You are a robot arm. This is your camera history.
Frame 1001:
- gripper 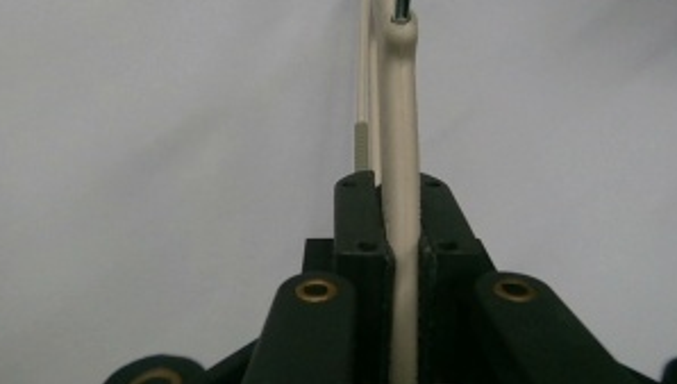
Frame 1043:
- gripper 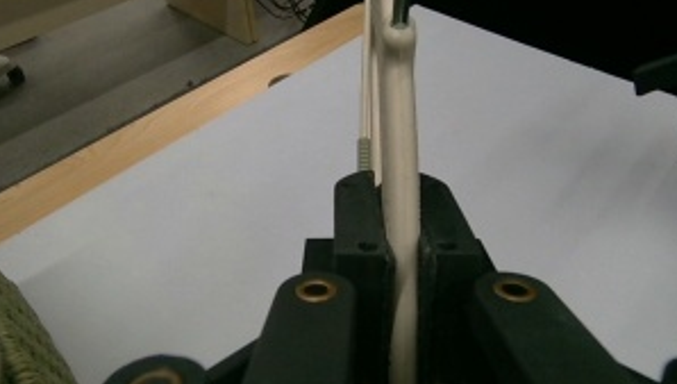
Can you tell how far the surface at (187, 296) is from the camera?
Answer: Somewhere near 392 mm.
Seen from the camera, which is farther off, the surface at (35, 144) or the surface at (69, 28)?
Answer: The farther one is the surface at (69, 28).
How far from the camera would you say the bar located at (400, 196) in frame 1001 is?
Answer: 86 mm, roughly.
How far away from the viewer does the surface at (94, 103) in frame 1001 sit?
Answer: Estimated at 248 mm.
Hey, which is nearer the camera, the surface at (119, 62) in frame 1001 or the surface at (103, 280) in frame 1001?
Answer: The surface at (103, 280) in frame 1001 is in front.
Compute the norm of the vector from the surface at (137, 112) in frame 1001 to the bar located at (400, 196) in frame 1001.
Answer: Around 200 mm, point to point.
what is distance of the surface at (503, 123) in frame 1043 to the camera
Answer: I'd estimate 532 mm.
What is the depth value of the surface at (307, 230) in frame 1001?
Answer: 218 mm, roughly.
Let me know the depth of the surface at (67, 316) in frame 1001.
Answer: I'd say 195 mm.
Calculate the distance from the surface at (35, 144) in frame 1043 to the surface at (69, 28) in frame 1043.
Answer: I get 744 mm.
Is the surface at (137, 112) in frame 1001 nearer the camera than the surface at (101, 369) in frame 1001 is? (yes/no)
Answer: No.
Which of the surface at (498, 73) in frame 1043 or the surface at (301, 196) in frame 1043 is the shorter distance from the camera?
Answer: The surface at (301, 196) in frame 1043, I think.
